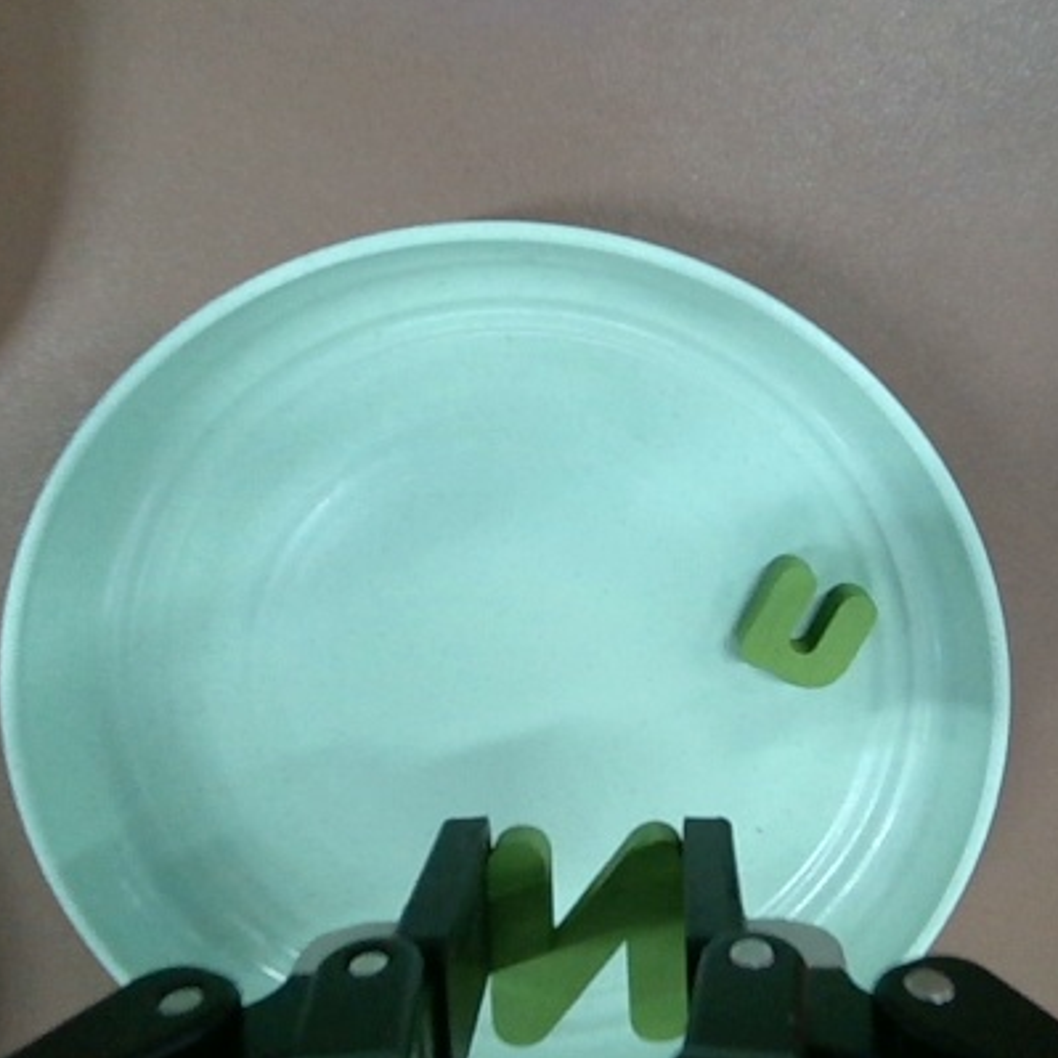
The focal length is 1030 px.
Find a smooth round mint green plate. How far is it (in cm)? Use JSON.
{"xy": [396, 555], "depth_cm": 21.7}
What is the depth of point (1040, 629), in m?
0.230
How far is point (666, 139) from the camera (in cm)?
20.5
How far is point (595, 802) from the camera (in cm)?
23.1
